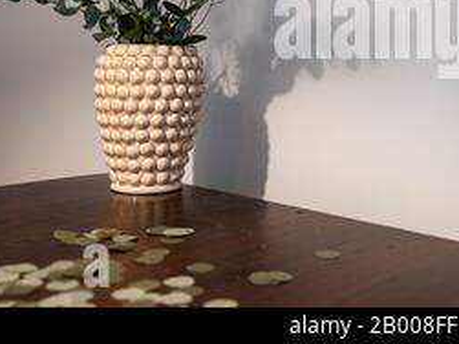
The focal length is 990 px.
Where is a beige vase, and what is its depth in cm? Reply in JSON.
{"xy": [149, 114], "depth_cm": 136.4}
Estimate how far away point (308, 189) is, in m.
1.528
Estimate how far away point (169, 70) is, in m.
1.365
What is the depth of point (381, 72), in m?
1.466
